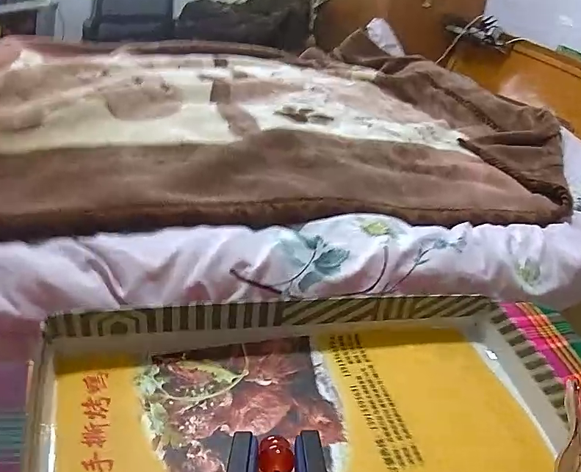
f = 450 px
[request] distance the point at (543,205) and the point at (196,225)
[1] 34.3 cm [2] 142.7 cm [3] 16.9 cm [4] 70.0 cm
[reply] [4] 70.0 cm
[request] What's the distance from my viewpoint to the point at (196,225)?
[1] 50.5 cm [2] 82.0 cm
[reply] [1] 50.5 cm
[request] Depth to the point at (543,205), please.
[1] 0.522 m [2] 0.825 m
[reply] [2] 0.825 m
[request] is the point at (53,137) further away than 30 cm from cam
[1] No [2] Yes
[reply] [2] Yes
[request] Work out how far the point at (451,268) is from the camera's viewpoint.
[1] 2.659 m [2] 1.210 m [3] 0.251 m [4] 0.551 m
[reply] [4] 0.551 m
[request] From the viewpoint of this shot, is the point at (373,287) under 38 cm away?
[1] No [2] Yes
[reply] [1] No
